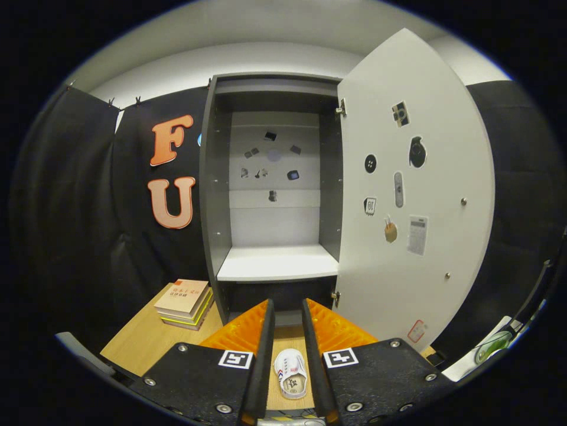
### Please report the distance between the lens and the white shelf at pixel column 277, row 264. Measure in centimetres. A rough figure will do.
58

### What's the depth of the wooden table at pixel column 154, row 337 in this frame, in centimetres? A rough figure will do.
42

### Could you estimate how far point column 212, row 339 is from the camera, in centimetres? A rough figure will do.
8

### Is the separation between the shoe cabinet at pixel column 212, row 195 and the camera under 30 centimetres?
no

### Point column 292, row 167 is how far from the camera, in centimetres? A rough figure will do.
74

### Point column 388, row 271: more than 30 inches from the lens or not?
no

